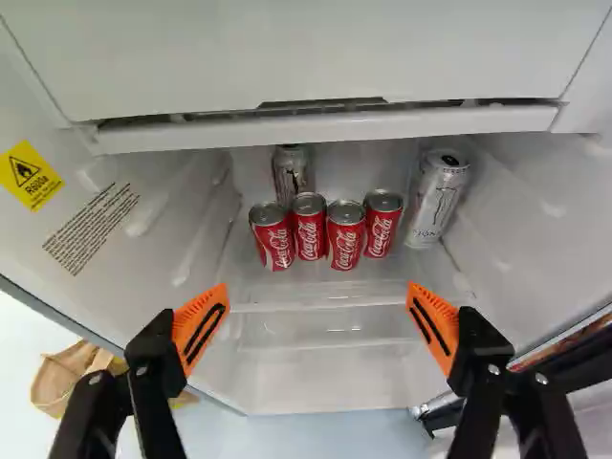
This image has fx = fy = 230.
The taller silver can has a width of 5 cm.
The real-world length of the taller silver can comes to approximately 15 cm.
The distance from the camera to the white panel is 12 cm.
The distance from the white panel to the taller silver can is 25 cm.
